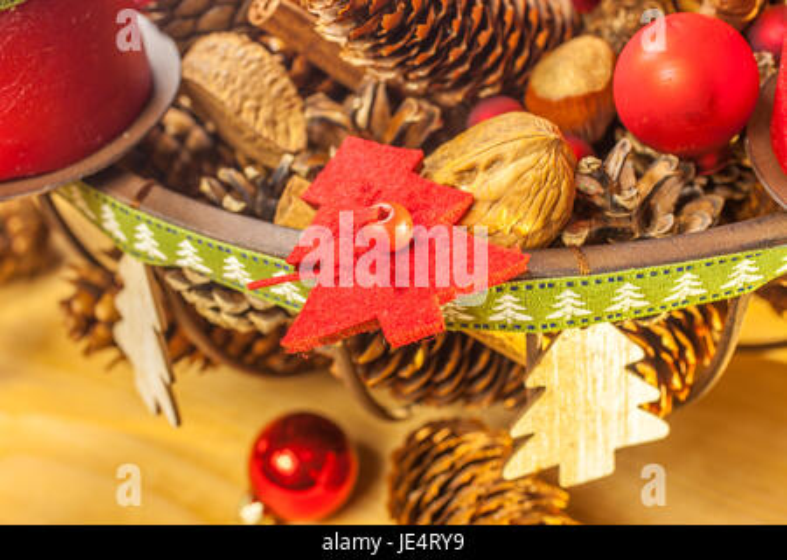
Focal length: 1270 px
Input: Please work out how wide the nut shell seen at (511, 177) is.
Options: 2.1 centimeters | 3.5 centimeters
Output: 3.5 centimeters
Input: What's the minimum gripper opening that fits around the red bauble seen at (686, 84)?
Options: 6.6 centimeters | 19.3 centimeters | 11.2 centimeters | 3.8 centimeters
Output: 3.8 centimeters
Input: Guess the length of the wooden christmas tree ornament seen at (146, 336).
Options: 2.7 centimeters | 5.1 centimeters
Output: 5.1 centimeters
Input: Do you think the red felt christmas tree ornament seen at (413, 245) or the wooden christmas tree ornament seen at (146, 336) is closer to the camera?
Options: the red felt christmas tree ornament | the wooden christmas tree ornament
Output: the red felt christmas tree ornament
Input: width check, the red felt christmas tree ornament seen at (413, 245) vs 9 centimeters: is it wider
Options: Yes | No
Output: No
